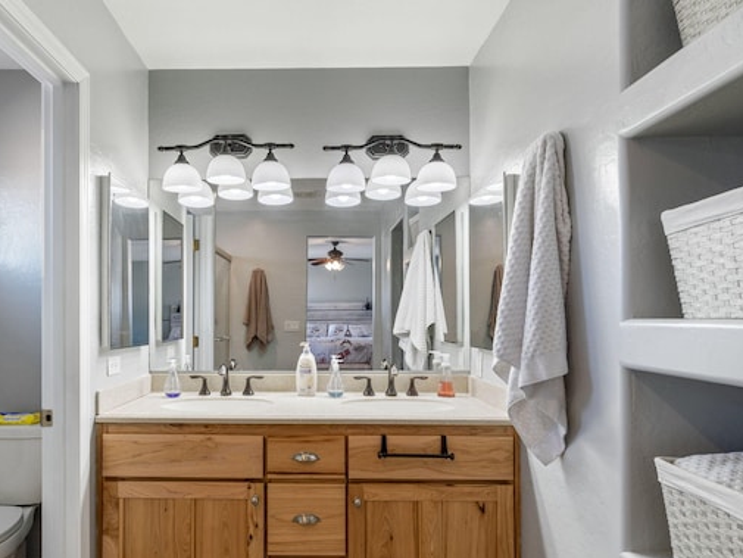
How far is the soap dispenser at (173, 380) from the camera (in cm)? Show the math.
Edges: (172, 358), (172, 398)
Physical size: about 18.5 cm
Apparent size = 398 - 358 = 40 px
Focal length: about 480 px
Distance = focal length * physical size / apparent size = 480 * 18.5 / 40 = 222.0 cm
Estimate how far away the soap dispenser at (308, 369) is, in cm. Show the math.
Edges: (306, 342), (306, 396)
Physical size: about 25.8 cm
Apparent size = 396 - 342 = 54 px
Distance = focal length * physical size / apparent size = 480 * 25.8 / 54 = 229.3 cm
